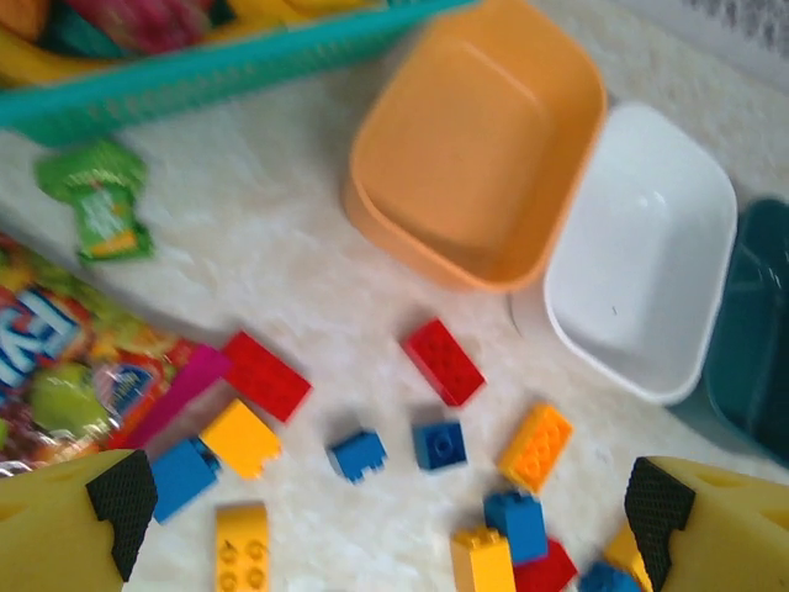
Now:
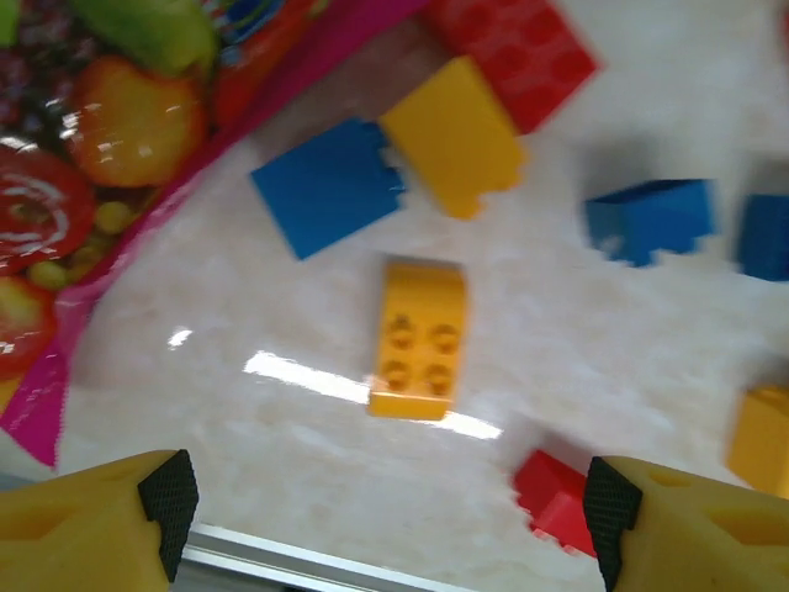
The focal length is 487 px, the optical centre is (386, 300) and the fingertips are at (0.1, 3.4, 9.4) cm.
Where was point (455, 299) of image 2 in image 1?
[258, 523]
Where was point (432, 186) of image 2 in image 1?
[231, 466]
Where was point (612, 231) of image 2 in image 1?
[338, 465]
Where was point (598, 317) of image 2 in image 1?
[352, 513]
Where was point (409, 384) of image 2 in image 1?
[236, 587]
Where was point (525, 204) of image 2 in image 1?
[294, 457]
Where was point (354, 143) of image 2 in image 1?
[187, 450]
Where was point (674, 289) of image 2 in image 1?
[390, 486]
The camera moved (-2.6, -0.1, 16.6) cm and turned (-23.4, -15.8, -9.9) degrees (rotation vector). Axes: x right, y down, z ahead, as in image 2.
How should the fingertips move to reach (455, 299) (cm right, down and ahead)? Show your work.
Match in image 1: (258, 523)
Lens distortion: small
Without the rotation = (258, 523) rotated by (23.4, 15.8, 9.9) degrees = (385, 295)
Shift in x = 385 - 455 = -70 px
Pixels from centre = 385 - 386 = -1 px
Depth = (focal length · move right - pixels from centre · move ahead) / shift = (487 · (-2.6) - (-1) · 16.6) / (-70) = (-1266.2 - (-16.6)) / (-70) = -1249.6 / (-70) = 17.9 cm
Right of the camera = (x - centre x) · depth / focal length = (455 - 386) · 17.9 / 487 = 2.5 cm
Down from the camera = (y - centre y) · depth / focal length = (299 - 300) · 17.9 / 487 = 0.0 cm
From the fingertips = (right, down, depth) - fingertips = (2.5, 0.0, 17.9) - (0.1, 3.4, 9.4) = (2.4, -3.4, 8.5) cm
Between the fingers? no
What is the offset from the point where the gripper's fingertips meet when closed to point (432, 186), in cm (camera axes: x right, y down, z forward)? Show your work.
Match in image 1: (231, 466)
Lens distortion: small
Without the rotation = (231, 466) rotated by (23.4, 15.8, 9.9) degrees = (368, 243)
Shift in x = 368 - 432 = -64 px
Pixels from centre = 368 - 386 = -18 px
Depth = (focal length · move right - pixels from centre · move ahead) / shift = (487 · (-2.6) - (-18) · 16.6) / (-64) = (-1266.2 - (-298.8)) / (-64) = -967.4 / (-64) = 15.1 cm
Right of the camera = (x - centre x) · depth / focal length = (432 - 386) · 15.1 / 487 = 1.4 cm
Down from the camera = (y - centre y) · depth / focal length = (186 - 300) · 15.1 / 487 = -3.5 cm
From the fingertips = (right, down, depth) - fingertips = (1.4, -3.5, 15.1) - (0.1, 3.4, 9.4) = (1.3, -6.9, 5.7) cm
Between the fingers? no
